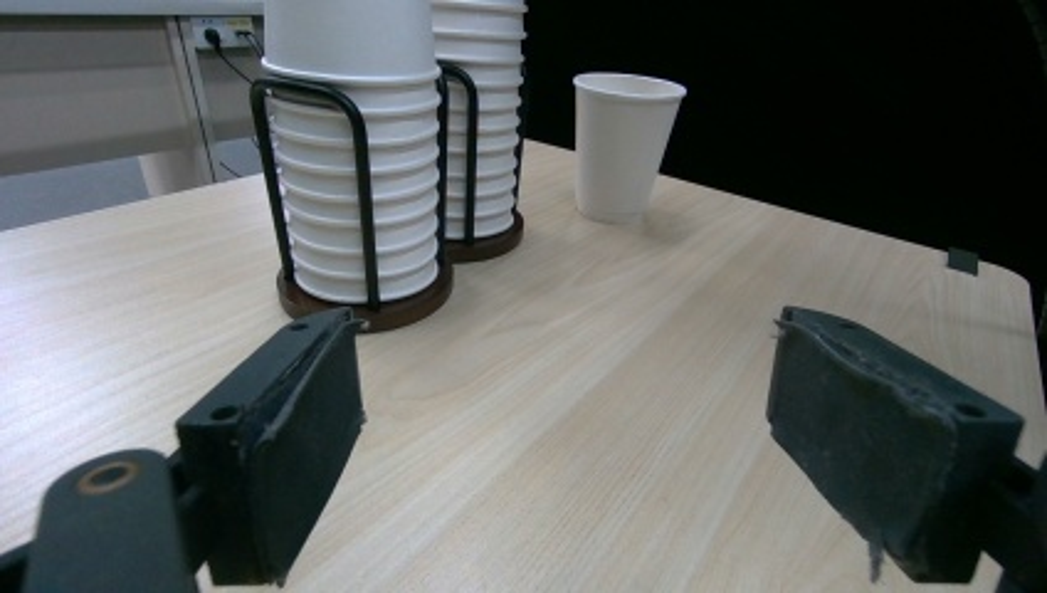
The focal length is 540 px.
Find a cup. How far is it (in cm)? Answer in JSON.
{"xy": [625, 105], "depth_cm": 39.6}
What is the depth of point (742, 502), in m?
0.218
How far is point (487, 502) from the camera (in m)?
0.210
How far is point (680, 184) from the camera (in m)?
0.569
